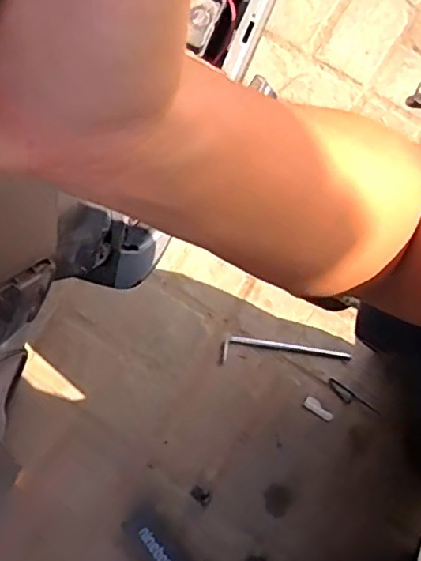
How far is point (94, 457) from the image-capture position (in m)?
0.766

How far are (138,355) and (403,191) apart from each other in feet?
1.848

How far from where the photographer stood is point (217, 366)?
30.82 inches

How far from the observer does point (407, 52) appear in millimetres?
812

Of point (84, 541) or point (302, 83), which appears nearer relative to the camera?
point (84, 541)

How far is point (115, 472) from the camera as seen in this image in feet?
2.504

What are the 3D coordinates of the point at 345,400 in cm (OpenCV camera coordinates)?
(17.5, 15.4, 76.7)

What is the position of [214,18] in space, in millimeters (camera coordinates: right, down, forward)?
(4, -249, 534)

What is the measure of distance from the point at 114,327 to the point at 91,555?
27.6 centimetres

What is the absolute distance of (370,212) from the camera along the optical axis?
0.842 feet

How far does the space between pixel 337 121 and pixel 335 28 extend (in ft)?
2.148

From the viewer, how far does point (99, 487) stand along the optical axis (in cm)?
75.6

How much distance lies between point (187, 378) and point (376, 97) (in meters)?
0.474

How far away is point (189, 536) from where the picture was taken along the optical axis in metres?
0.756

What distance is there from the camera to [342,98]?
2.701ft

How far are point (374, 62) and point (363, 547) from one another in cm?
64.4

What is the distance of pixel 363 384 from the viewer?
76.2cm

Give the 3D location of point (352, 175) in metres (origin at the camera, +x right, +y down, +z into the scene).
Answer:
(0.062, -0.046, 0.249)

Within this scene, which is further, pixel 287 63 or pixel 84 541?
pixel 287 63

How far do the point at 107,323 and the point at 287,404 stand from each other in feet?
0.858
